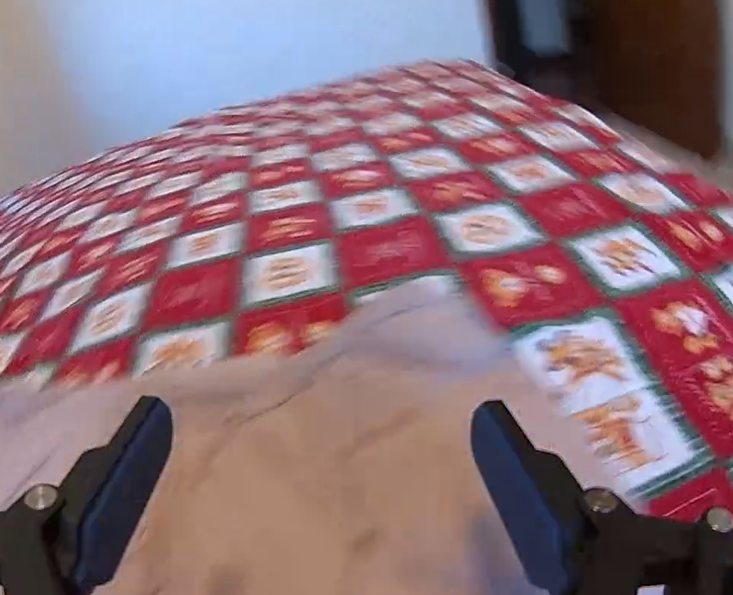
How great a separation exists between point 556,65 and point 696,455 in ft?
13.53

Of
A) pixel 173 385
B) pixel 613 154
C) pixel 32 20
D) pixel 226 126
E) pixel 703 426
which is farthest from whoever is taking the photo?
pixel 32 20

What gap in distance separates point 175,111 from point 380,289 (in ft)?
6.18

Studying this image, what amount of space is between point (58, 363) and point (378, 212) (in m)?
0.37

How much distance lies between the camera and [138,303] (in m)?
0.44

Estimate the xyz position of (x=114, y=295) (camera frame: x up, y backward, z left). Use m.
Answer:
(0.000, -0.462, 0.278)

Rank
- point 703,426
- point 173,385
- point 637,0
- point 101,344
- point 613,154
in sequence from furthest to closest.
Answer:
point 637,0, point 613,154, point 101,344, point 173,385, point 703,426

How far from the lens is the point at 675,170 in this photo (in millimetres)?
463

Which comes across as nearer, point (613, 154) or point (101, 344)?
point (101, 344)

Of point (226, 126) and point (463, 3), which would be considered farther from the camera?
point (463, 3)

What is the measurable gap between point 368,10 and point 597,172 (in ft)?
5.70

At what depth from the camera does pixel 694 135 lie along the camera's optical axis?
1706 millimetres

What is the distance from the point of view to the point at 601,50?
2.18 metres

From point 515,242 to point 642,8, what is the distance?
2.24 m

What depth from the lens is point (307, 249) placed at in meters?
0.46

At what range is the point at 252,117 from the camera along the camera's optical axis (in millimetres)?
1070

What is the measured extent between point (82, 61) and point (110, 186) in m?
1.32

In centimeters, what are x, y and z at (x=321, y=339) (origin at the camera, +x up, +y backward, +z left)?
(-3.1, -34.0, 3.3)

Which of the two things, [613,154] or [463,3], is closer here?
[613,154]

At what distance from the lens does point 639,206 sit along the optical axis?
1.328 feet

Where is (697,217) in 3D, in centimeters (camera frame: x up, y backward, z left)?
(7.4, -37.4, -33.5)

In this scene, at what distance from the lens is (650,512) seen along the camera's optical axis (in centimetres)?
18.5

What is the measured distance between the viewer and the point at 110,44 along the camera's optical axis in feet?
5.24
